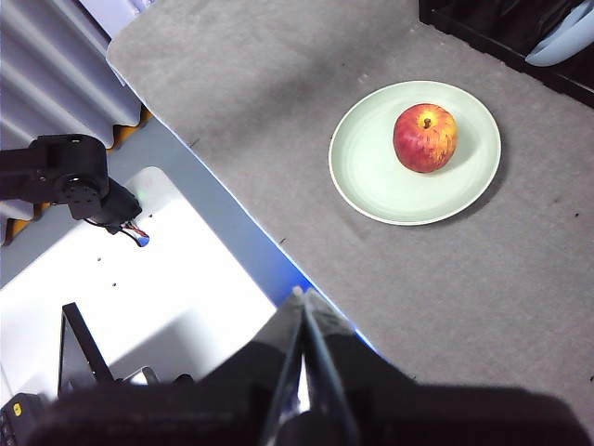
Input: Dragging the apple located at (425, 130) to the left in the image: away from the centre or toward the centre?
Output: toward the centre
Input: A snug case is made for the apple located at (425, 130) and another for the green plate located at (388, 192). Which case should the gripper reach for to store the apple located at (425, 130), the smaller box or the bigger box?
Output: the smaller box
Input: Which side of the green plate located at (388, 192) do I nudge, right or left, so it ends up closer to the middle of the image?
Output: right
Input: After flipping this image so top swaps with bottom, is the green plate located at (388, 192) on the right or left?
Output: right
